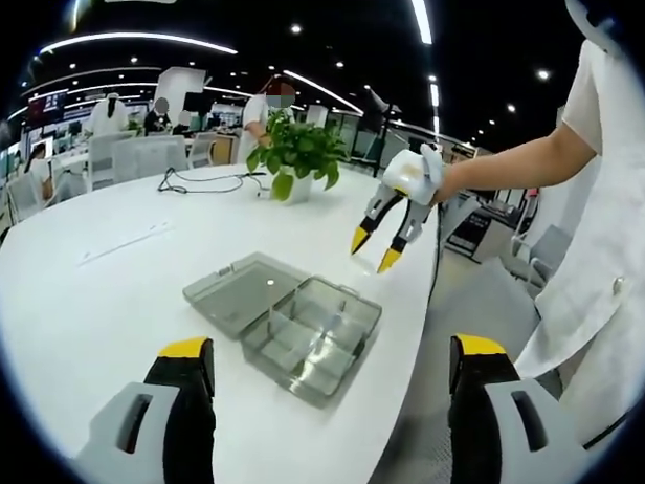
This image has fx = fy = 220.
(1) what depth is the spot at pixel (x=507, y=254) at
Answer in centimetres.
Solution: 166.0
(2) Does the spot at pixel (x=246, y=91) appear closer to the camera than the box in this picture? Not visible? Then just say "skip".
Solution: no
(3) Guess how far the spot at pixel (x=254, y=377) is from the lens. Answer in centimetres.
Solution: 20.5
